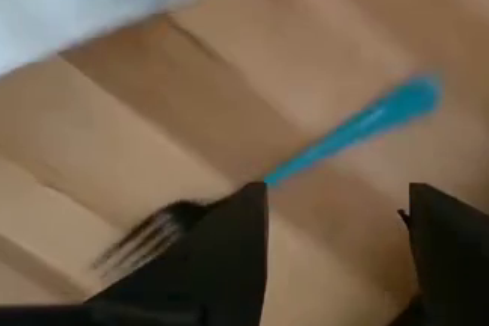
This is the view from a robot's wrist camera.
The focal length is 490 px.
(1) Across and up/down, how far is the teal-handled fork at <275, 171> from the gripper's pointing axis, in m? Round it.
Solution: 0.02 left / 0.05 down
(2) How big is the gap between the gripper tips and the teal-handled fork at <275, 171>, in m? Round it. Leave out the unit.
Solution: 0.13
